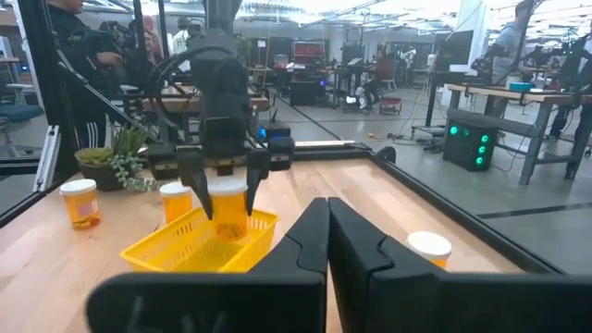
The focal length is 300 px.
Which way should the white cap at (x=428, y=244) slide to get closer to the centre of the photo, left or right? Left
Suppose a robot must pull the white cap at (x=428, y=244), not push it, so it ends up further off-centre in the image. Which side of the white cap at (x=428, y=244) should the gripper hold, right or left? Right
